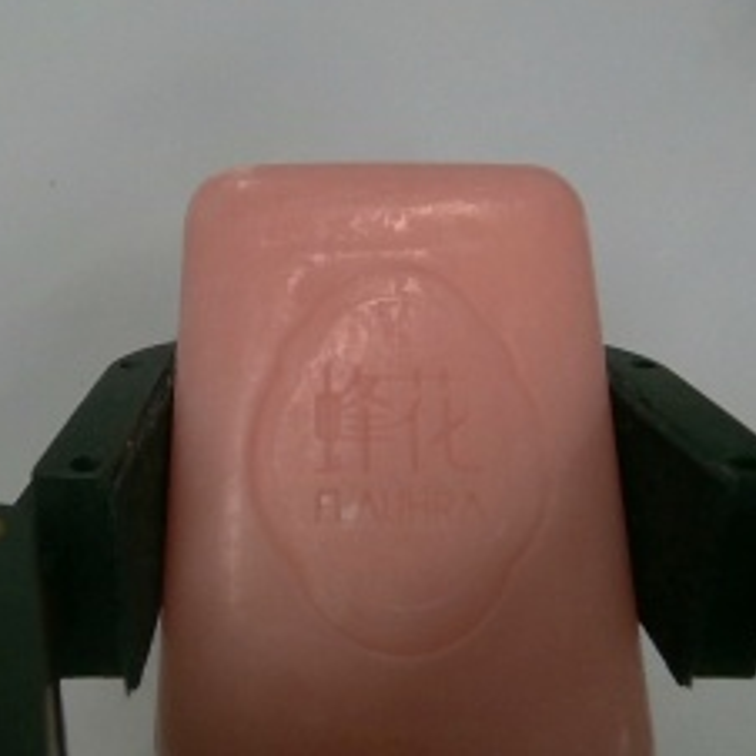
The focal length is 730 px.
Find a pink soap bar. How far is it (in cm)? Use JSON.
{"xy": [403, 607], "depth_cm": 7.3}
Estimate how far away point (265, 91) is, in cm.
18.1
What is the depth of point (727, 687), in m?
0.129
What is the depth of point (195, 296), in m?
0.083
